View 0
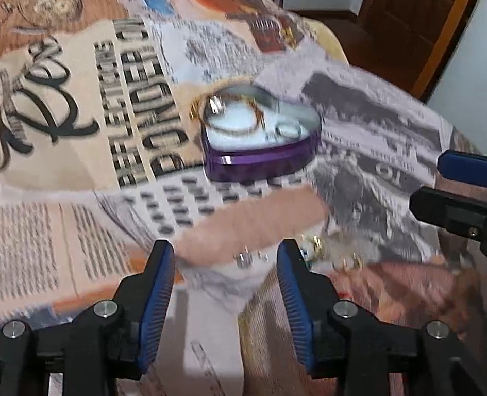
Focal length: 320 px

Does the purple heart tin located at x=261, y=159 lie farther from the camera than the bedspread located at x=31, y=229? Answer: yes
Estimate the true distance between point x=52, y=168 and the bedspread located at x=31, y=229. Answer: 0.075 m
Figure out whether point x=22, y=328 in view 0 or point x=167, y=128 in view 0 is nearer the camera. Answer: point x=22, y=328 in view 0
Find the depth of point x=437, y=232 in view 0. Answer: 0.223 m
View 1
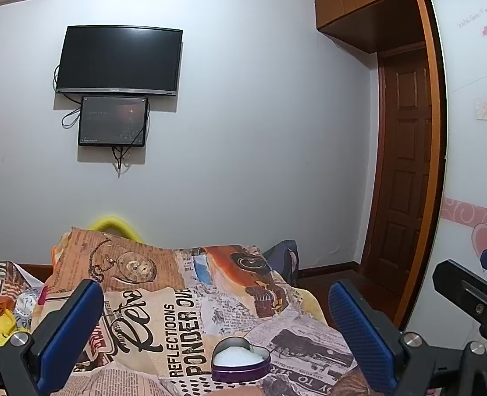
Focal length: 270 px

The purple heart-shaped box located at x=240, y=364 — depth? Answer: 0.375 m
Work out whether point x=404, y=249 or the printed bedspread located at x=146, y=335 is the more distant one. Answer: point x=404, y=249
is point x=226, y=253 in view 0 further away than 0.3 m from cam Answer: no
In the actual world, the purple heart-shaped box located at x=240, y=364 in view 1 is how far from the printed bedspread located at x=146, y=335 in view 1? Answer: 0.197 m
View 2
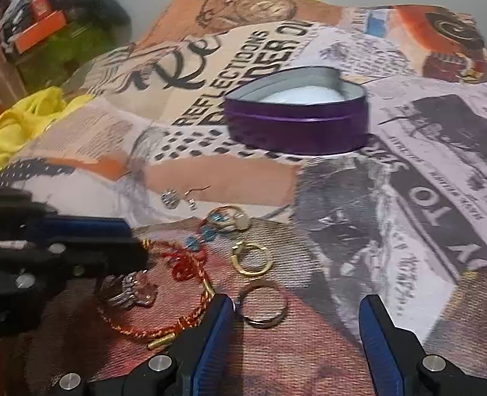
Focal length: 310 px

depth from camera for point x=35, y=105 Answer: 0.577 m
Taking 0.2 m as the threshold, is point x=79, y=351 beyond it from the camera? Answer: no
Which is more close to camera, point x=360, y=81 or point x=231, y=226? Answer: point x=231, y=226
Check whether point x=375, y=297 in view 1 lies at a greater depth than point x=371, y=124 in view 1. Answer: no
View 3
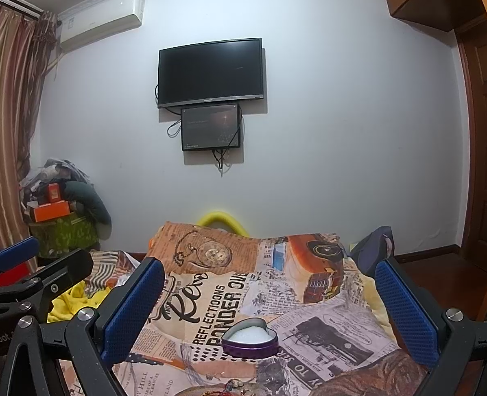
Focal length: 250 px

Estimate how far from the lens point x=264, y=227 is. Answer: 1.735 m
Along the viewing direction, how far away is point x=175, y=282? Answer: 0.723 m
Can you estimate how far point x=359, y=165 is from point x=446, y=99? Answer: 1.037 m
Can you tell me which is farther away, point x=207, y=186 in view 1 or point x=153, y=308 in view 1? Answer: point x=207, y=186 in view 1
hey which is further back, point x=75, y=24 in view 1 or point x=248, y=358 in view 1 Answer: point x=75, y=24 in view 1
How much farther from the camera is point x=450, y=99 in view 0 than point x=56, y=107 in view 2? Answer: 0.417 m
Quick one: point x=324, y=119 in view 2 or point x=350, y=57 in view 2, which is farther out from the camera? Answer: point x=350, y=57 in view 2
